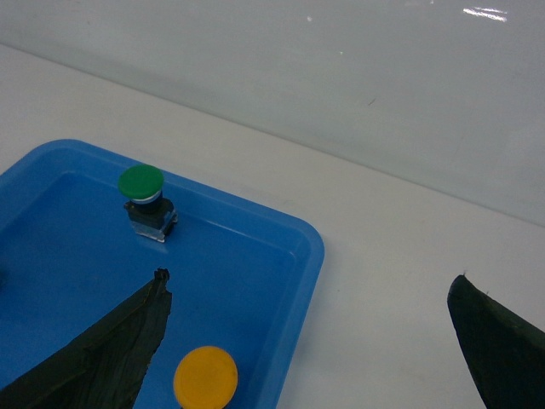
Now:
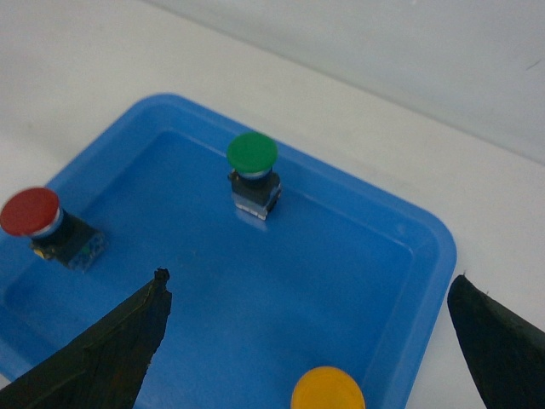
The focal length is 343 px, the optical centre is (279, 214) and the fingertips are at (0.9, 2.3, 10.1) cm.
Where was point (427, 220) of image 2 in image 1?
[301, 226]
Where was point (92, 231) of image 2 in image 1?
out of view
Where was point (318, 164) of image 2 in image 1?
[210, 190]
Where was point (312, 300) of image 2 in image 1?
[208, 307]
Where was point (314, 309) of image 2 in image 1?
[210, 315]
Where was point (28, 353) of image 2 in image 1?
out of view
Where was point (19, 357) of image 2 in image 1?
out of view
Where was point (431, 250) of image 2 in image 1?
[305, 250]
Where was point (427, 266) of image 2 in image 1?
[303, 264]
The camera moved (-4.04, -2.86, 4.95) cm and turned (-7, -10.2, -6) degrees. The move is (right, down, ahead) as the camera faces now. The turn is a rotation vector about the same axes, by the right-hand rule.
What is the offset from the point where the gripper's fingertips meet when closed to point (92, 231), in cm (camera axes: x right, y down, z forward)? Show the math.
In image 1: out of view, so can't triangulate
Depth ≈ 27.4 cm
Right of the camera = (x - centre x) * depth / focal length = (92 - 279) * 27.4 / 343 = -14.9 cm
Down from the camera = (y - centre y) * depth / focal length = (231 - 214) * 27.4 / 343 = 1.4 cm
From the fingertips = (right, down, depth) - fingertips = (-14.9, 1.4, 27.4) - (0.9, 2.3, 10.1) = (-15.8, -0.9, 17.3) cm
Between the fingers? no
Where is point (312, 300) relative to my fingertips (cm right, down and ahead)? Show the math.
In image 1: (208, 307)
Lens distortion: small
Corrected for the turn = (208, 307) rotated by (7, 10.2, 6) degrees = (264, 257)
Parallax in x = 264 - 312 = -48 px
Pixels from centre = 264 - 279 = -15 px
Depth = (focal length * move right - pixels from centre * move ahead) / parallax = (343 * (-4.04) - (-15) * 4.95) / (-48) = (-1385.72 - (-74.25)) / (-48) = -1311.47 / (-48) = 27.3 cm
Right of the camera = (x - centre x) * depth / focal length = (312 - 279) * 27.3 / 343 = 2.6 cm
Down from the camera = (y - centre y) * depth / focal length = (300 - 214) * 27.3 / 343 = 6.8 cm
From the fingertips = (right, down, depth) - fingertips = (2.6, 6.8, 27.3) - (0.9, 2.3, 10.1) = (1.7, 4.5, 17.2) cm
Between the fingers? no
